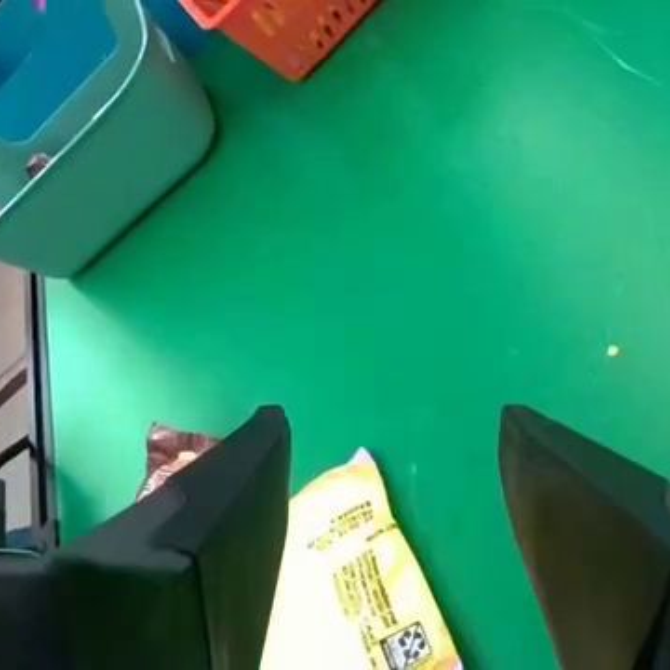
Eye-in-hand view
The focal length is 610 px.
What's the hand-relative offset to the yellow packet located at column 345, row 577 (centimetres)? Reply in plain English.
To get to the yellow packet located at column 345, row 577: 1.0 centimeters to the left, 7.6 centimeters down and 4.7 centimeters forward.
